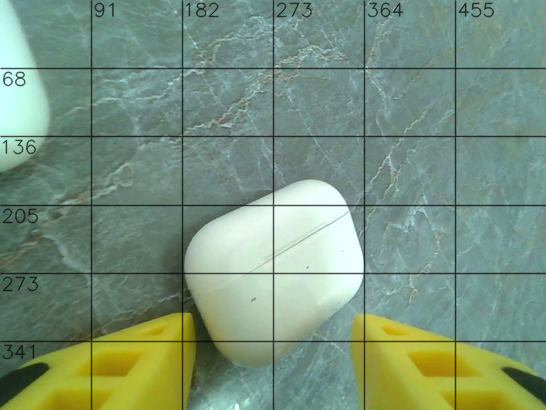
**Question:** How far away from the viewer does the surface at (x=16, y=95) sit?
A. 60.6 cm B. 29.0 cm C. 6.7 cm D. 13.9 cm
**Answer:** C. 6.7 cm

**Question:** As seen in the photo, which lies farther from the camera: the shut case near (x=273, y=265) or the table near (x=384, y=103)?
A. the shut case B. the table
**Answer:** B. the table

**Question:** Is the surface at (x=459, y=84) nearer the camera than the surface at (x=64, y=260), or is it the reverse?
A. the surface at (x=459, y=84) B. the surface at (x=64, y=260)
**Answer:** B. the surface at (x=64, y=260)

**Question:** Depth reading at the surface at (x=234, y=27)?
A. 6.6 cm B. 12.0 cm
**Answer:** B. 12.0 cm

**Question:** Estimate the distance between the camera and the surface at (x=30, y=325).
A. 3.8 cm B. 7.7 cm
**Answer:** B. 7.7 cm

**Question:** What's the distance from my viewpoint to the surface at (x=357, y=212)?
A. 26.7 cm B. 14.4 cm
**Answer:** B. 14.4 cm

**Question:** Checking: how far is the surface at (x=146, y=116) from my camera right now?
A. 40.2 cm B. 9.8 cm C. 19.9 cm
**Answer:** B. 9.8 cm

